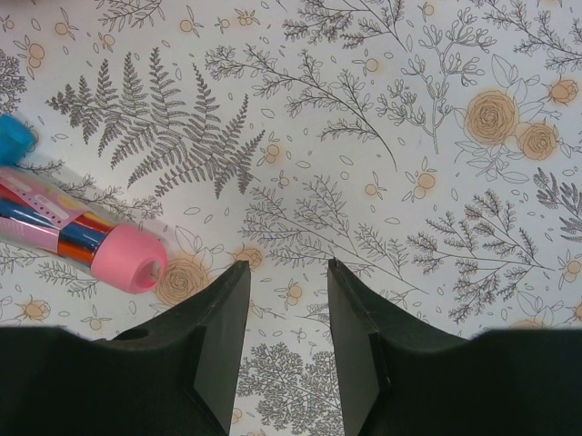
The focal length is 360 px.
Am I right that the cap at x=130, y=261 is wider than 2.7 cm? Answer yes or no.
Yes.
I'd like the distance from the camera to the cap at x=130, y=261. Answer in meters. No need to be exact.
0.23
